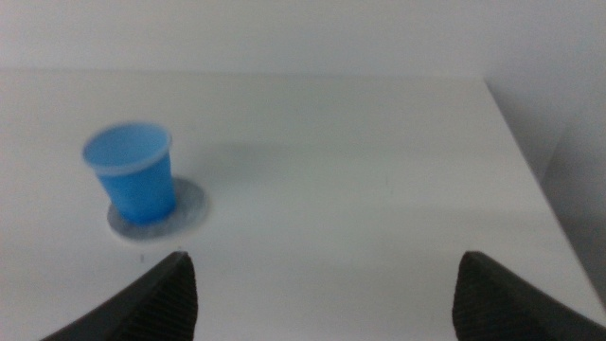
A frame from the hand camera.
(1) Determine if the end effector, advanced 0.09 m along its pointing direction, would still be short of the cup. (Y/N)
Solution: Y
(2) Horizontal alignment with the cup requires moving which way, left or right?
Solution: left
